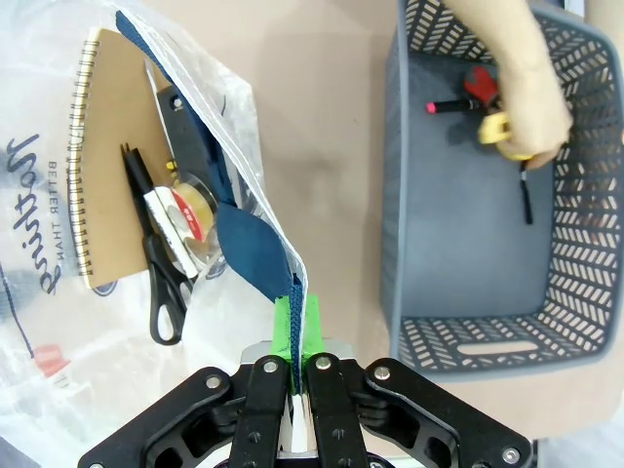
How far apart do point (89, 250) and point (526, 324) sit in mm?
445

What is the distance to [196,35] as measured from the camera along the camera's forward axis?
0.356 metres

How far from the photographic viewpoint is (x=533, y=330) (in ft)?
1.107

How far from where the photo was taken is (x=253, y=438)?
76 millimetres

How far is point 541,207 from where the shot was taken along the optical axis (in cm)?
35.5

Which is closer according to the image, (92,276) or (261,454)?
(261,454)

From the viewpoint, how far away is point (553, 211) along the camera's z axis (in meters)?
0.355

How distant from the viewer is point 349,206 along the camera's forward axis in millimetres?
363

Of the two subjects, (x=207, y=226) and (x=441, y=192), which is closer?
(x=207, y=226)

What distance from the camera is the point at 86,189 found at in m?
0.229

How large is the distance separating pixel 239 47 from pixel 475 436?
41.0 centimetres

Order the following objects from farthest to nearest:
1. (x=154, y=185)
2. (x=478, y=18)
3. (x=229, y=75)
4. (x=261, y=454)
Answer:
(x=229, y=75)
(x=154, y=185)
(x=478, y=18)
(x=261, y=454)

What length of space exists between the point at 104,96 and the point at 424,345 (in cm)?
35.1

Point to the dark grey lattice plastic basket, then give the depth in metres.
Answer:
(468,341), 0.319 metres

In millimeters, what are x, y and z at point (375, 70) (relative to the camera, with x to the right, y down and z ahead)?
(69, -186, 351)

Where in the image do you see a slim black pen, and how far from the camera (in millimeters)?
(526, 195), 350 millimeters

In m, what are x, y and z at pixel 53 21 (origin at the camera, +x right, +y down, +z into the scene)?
(-0.355, -0.300, 0.318)

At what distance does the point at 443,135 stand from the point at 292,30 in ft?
0.675

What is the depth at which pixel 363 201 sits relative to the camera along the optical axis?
1.189ft
